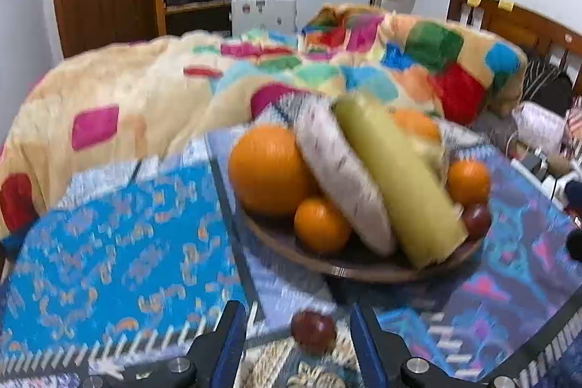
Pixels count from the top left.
If the picture were flipped upside down, would the small dark fruit at (313, 330) be above the long yellow fruit at (426, 225)? yes
If the arms must not cross, with one working from the image's left and the other from its right, which object goes to the right arm, the long yellow fruit at (426, 225) or the small dark fruit at (313, 330)? the long yellow fruit
To carry the long yellow fruit at (426, 225) over to the small dark fruit at (313, 330), should the arm head toward the left side of the frame? yes
